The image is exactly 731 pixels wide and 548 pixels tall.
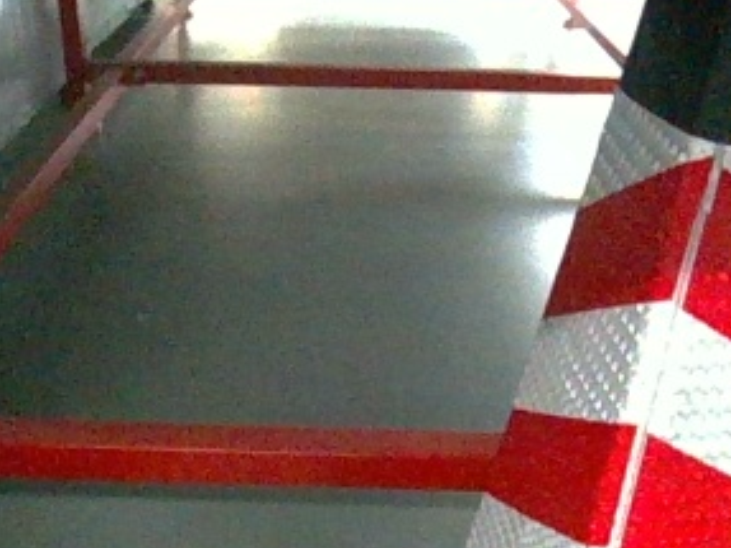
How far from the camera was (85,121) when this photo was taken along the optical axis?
5.806 feet

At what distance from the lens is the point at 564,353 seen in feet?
1.844

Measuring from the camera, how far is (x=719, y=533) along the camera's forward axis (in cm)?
50.6

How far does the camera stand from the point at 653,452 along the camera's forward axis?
48.5cm

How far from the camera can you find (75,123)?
1.749 m

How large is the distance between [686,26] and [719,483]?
21.3 cm

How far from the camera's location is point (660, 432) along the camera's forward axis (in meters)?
0.482

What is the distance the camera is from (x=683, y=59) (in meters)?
0.469

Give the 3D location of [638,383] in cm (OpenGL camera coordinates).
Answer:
(12.7, -5.2, -48.3)

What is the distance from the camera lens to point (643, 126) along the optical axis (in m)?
0.498

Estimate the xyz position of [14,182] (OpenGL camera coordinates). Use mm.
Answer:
(-497, 128, -1474)

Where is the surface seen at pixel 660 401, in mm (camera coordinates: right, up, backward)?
(137, -60, -479)

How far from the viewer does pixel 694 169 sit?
0.458m
